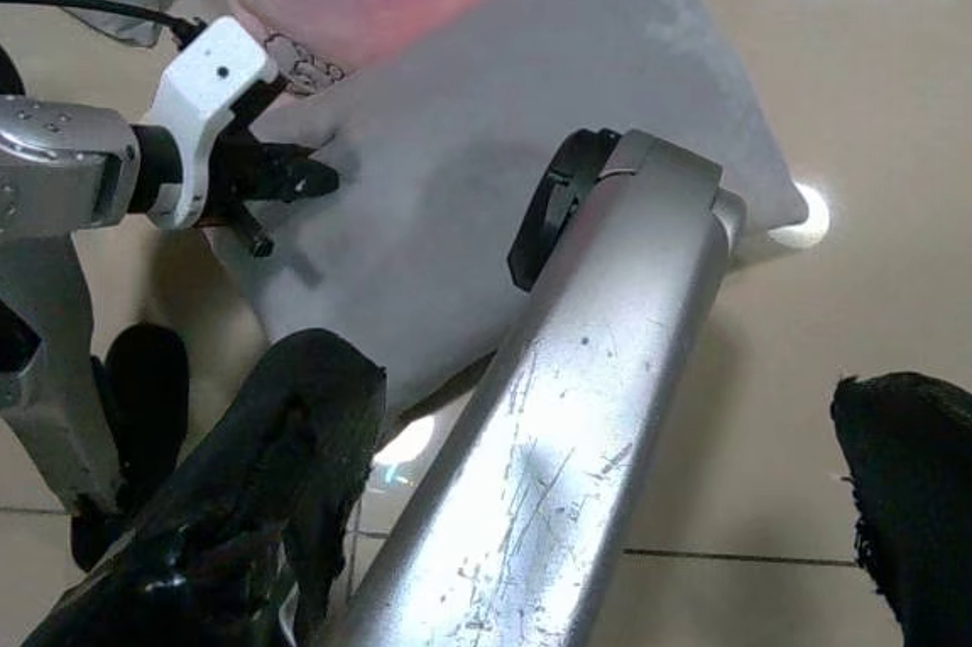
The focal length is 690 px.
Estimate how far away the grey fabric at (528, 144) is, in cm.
51.2
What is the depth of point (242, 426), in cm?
7.2
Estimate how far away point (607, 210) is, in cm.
23.1
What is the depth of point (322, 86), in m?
0.546
